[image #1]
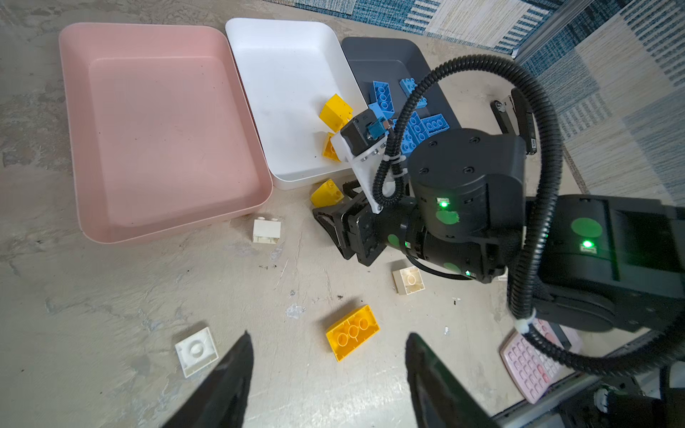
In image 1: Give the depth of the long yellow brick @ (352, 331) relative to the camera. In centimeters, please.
29.1

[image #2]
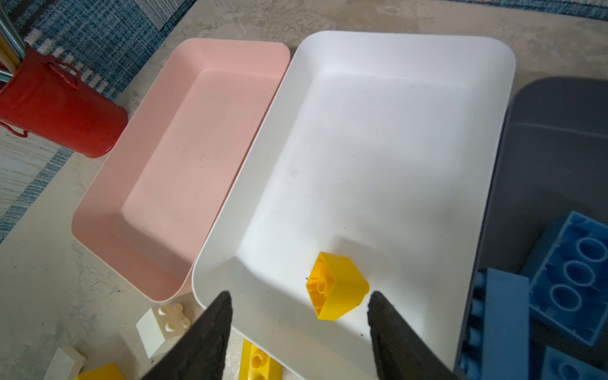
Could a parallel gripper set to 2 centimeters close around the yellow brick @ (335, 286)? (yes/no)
no

